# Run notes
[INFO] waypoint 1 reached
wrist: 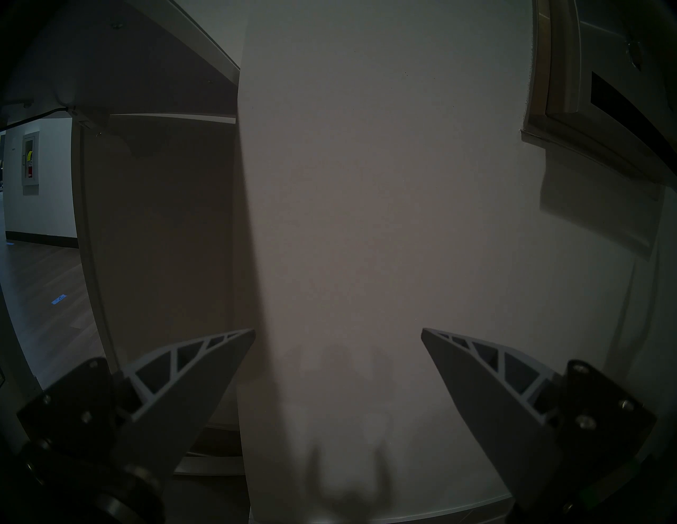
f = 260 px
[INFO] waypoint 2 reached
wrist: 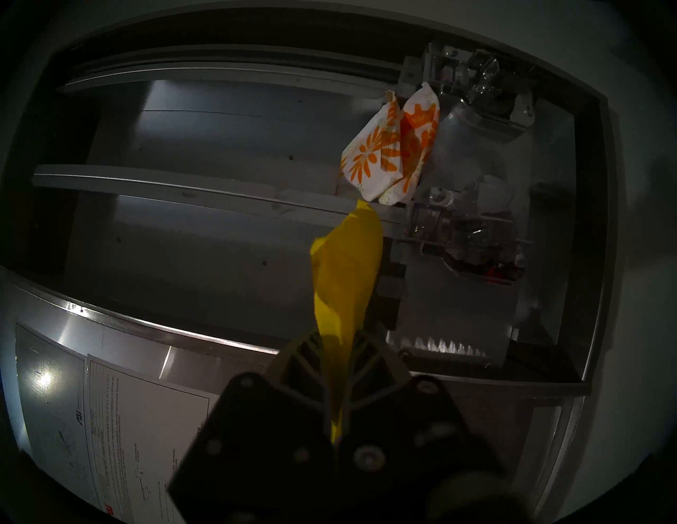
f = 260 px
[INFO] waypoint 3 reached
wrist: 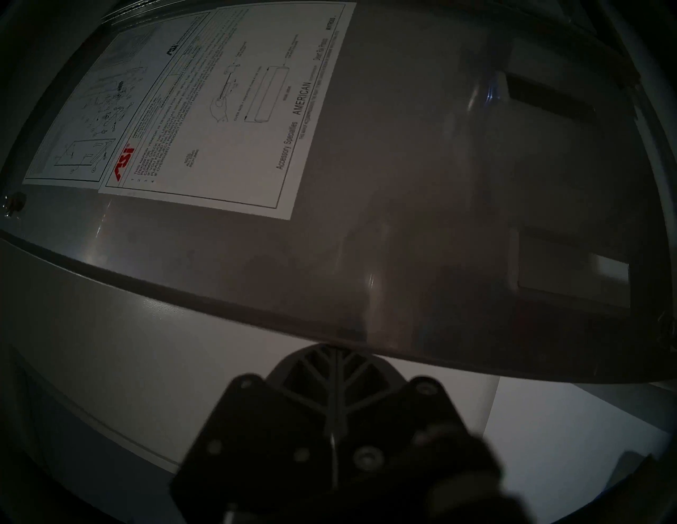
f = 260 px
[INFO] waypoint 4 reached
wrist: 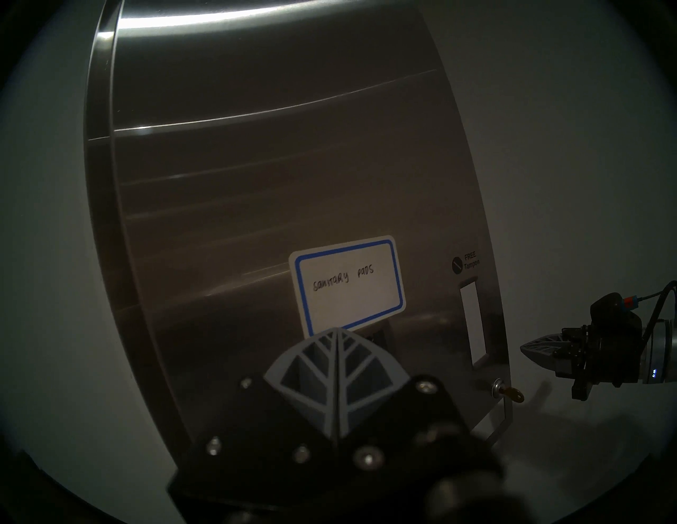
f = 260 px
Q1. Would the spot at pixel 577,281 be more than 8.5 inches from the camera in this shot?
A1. yes

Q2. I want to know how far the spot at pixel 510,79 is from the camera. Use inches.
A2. 16.0

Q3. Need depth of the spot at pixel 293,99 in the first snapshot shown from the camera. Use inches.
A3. 8.4

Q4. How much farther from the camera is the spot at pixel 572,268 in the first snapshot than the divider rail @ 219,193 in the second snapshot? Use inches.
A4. 3.4

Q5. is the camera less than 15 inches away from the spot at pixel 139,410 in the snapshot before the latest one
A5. no

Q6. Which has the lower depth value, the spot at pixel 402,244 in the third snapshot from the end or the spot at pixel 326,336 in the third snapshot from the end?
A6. spot at pixel 326,336 in the third snapshot from the end

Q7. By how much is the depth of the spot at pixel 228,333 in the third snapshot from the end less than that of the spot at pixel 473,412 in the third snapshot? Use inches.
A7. 9.7

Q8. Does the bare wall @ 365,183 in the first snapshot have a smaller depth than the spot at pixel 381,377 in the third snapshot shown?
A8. no

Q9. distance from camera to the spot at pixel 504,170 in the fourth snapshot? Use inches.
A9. 17.8

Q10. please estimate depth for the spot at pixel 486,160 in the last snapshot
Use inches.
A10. 18.3

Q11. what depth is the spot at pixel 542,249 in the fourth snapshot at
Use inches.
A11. 17.7

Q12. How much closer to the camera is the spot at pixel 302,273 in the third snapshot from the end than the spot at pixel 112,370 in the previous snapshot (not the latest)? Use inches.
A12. 8.4

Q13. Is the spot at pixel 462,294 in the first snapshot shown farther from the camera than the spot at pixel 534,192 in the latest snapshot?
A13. no

